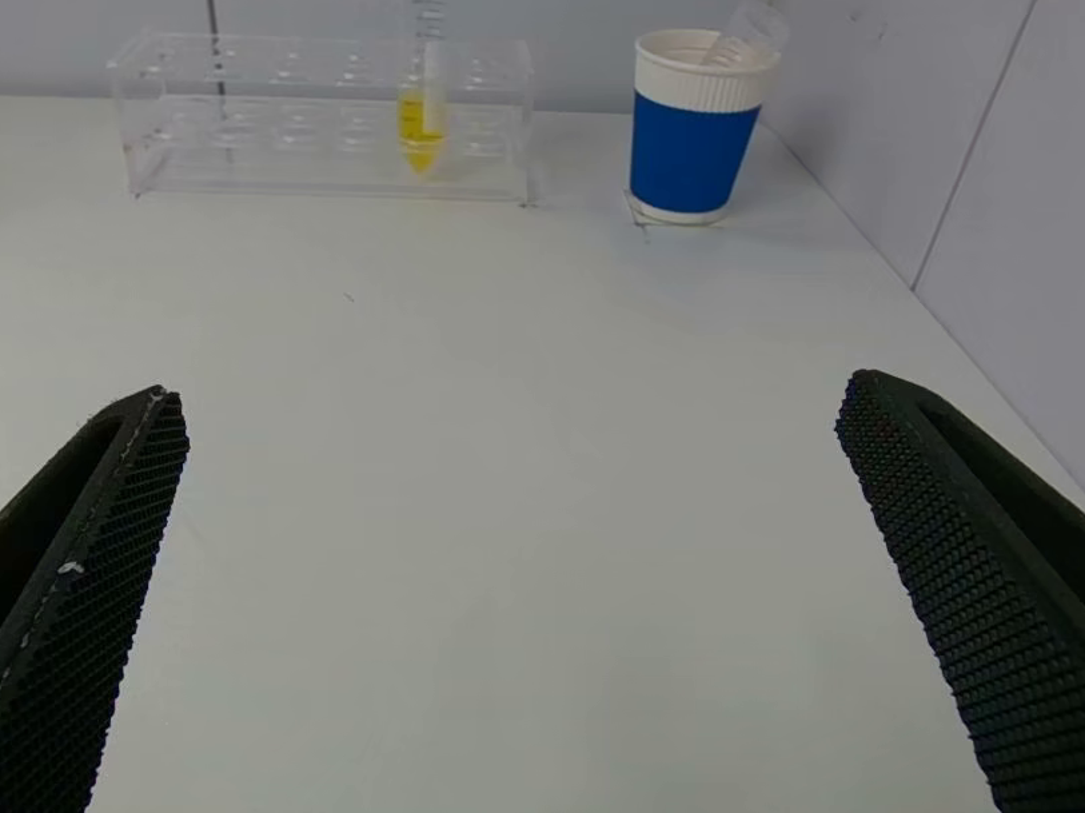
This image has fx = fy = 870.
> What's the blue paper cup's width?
about 64 mm
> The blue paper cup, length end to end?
about 111 mm
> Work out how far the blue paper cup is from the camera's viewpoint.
about 453 mm
